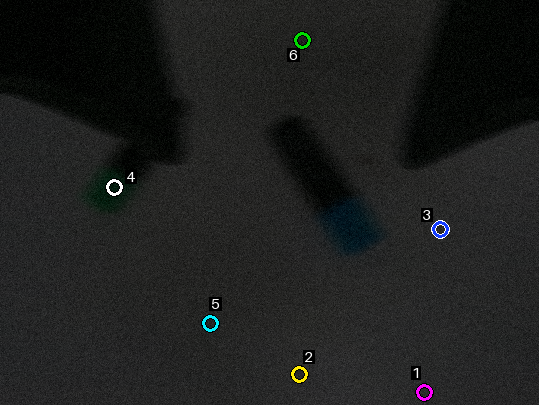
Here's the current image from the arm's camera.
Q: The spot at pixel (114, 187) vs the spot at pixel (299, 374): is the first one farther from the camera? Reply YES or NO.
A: YES.
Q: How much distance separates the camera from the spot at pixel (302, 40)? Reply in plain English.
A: Maybe 0.275 m.
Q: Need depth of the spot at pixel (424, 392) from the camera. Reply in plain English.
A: 0.217 m or so.
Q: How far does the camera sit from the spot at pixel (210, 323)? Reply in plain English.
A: The spot at pixel (210, 323) sits about 0.258 m away.
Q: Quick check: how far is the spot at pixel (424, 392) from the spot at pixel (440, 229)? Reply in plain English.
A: 0.101 m
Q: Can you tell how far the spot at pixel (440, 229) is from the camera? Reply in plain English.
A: The depth is 0.229 m.
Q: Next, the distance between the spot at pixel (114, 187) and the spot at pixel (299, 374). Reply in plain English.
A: Close to 0.190 m.
